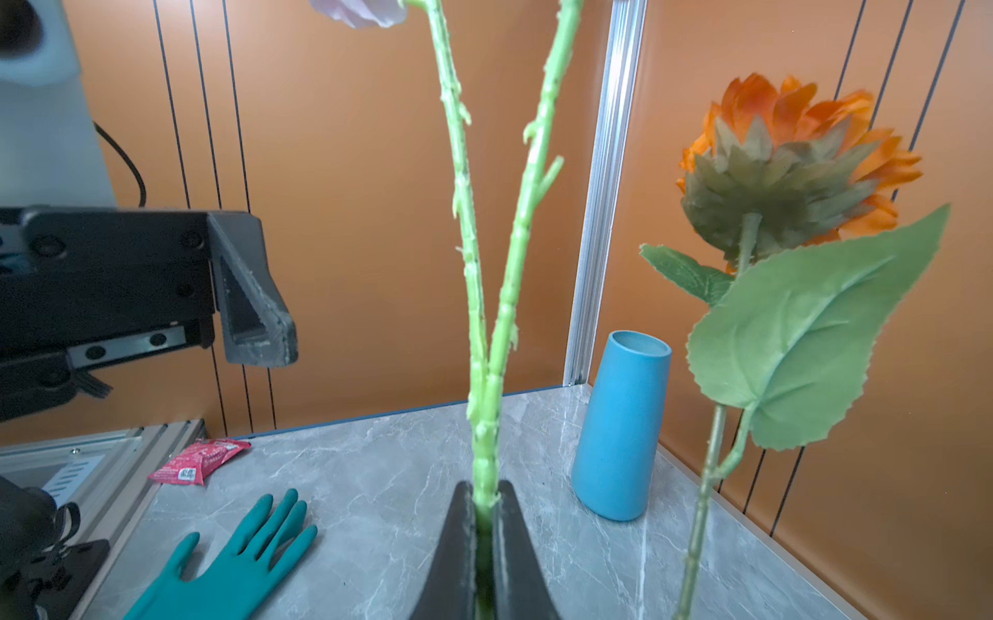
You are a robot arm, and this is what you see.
the blue vase real-world length (cm): 22
the blue vase z-depth (cm): 41
